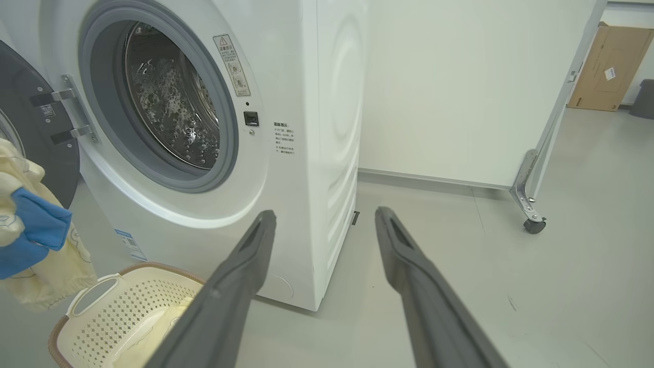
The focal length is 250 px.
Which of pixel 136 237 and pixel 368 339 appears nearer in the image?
pixel 368 339

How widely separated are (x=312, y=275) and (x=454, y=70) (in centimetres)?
75.2

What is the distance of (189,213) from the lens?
55.3 centimetres

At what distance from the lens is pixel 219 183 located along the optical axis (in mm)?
476

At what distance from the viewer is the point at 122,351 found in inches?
18.77

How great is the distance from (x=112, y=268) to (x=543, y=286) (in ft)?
3.94

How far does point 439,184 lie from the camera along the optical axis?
3.620ft

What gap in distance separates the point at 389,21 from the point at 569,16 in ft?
1.62

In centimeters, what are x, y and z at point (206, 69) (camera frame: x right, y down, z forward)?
(-16.6, -15.9, 35.4)

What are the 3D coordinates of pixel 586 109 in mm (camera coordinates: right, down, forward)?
(2254, -633, 2090)

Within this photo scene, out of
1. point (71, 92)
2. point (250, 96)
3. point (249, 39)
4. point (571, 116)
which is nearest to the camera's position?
point (249, 39)

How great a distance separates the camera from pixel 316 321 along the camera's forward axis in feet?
1.93

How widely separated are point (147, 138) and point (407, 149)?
812mm

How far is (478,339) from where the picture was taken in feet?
0.19

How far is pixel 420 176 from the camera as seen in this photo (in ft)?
3.31

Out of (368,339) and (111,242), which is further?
(111,242)

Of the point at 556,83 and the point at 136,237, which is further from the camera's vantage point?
the point at 556,83

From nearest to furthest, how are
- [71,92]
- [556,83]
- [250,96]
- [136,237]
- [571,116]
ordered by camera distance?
[250,96]
[71,92]
[136,237]
[556,83]
[571,116]

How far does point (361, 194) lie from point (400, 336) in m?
0.57

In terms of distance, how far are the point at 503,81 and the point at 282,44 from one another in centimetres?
80.0

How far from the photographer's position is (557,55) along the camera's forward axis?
0.72m

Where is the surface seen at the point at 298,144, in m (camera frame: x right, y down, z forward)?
(-0.037, -0.054, 0.358)

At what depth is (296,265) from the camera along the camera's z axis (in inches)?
19.77
